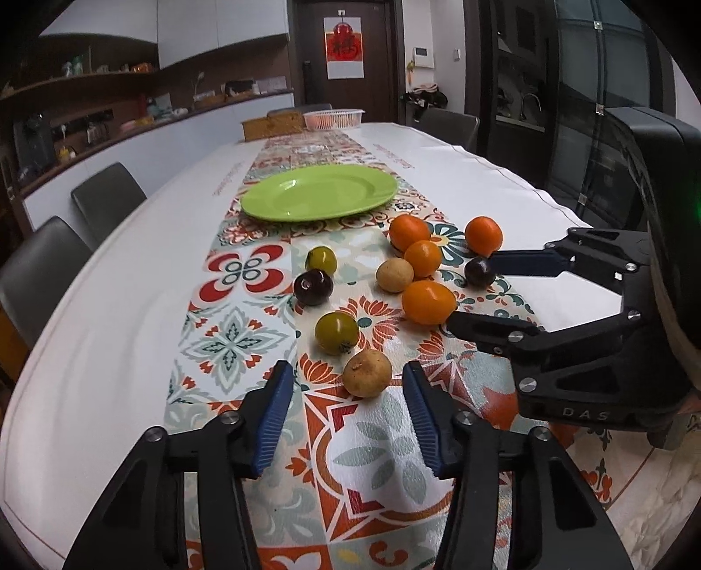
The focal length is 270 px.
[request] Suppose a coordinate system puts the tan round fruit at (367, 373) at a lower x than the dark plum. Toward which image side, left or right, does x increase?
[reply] right
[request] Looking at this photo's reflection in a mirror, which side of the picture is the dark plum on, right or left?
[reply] left
